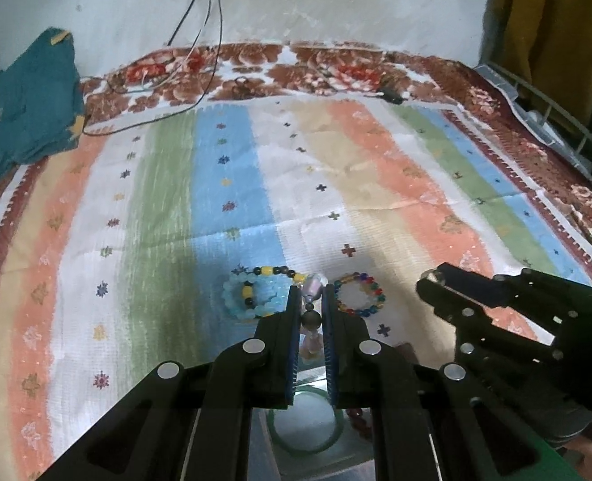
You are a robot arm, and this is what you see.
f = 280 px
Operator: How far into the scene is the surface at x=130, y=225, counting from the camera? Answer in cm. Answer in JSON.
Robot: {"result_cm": 35.7}
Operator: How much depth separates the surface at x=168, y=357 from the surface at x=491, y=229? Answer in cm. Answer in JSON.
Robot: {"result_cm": 16.2}
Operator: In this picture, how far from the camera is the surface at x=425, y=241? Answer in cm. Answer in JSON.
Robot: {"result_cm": 37.9}
